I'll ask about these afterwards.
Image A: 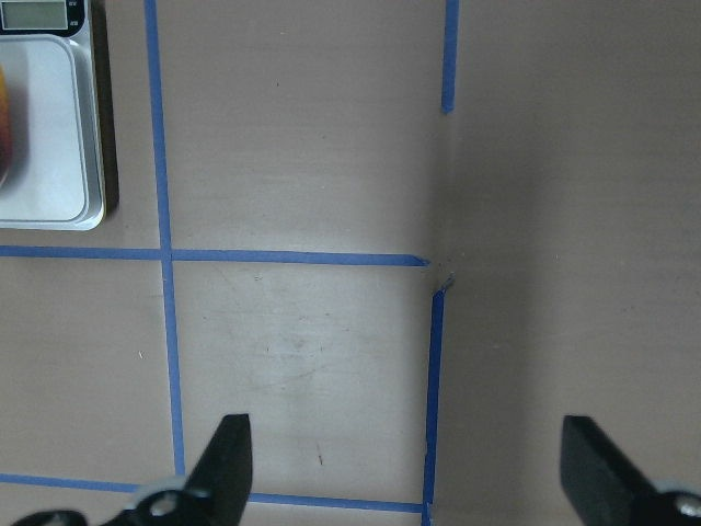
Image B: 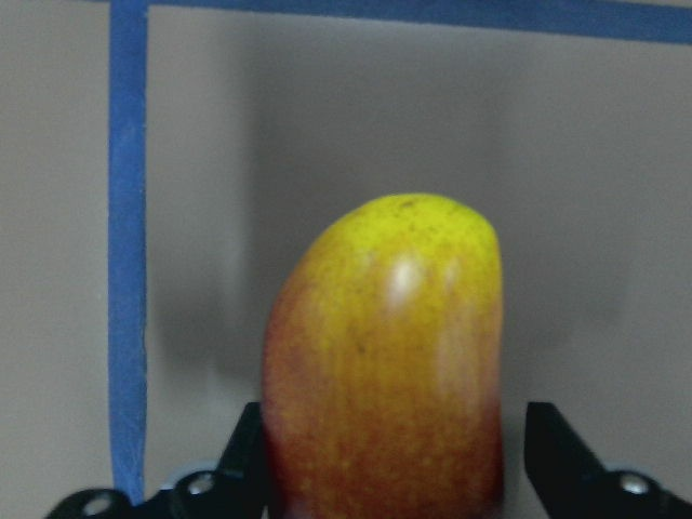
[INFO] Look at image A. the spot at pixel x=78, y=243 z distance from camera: 45 centimeters
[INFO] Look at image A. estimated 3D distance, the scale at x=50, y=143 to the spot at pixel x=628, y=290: 48 centimeters
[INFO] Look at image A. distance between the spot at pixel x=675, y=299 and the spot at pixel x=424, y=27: 30 centimeters
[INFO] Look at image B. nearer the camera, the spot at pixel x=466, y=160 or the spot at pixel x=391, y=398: the spot at pixel x=391, y=398
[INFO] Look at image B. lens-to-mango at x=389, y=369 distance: 12 centimeters
